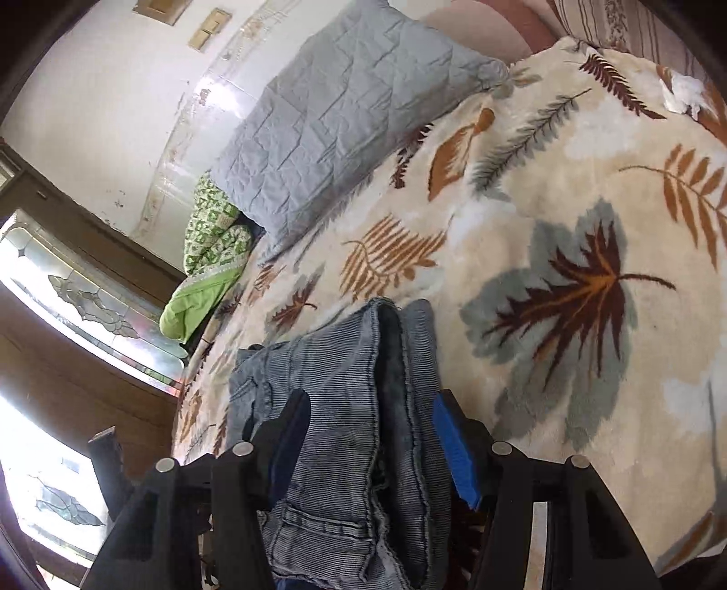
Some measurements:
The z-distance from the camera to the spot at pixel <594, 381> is 10.3 cm.
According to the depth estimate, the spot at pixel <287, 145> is 46.9 cm from the camera.
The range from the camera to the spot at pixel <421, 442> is 13.8 cm.
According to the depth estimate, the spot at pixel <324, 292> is 35.5 cm from the camera.
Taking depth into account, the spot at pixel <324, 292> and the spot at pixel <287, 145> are 35.8 cm apart.
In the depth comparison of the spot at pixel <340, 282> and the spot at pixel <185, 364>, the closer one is the spot at pixel <340, 282>.
